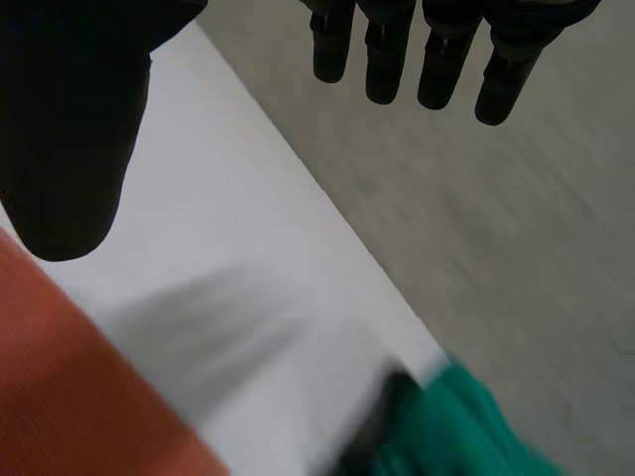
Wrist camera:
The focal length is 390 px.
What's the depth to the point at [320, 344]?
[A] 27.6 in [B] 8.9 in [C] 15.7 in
C
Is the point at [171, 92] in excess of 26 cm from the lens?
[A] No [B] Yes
B
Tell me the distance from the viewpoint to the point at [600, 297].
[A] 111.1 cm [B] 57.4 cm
B
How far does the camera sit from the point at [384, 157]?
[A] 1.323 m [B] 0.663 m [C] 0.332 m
B
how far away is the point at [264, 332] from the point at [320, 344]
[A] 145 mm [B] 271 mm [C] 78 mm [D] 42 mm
C
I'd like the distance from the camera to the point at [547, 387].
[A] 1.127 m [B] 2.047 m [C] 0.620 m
C
